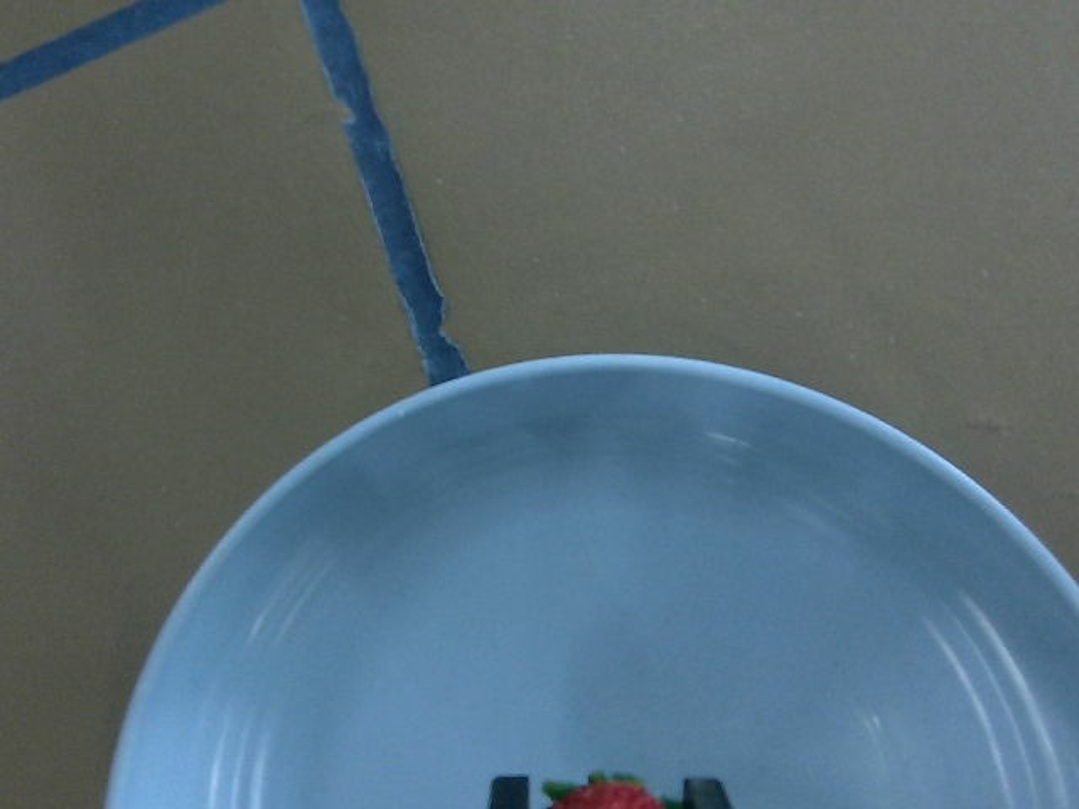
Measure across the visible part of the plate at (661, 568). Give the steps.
True size ≈ 8.7 cm
Edges: (593, 356), (593, 767)
Size in the image = 767 - 356 = 411 px
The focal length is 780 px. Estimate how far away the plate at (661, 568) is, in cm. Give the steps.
Depth = focal length × true size / size in the image = 780 × 8.7 / 411 = 16.5 cm
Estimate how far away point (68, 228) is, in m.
0.194
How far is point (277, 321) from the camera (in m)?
0.185
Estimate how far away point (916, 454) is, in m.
0.140
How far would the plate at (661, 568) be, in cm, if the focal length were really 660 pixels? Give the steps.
Depth = focal length × true size / size in the image = 660 × 8.7 / 411 = 14.0 cm
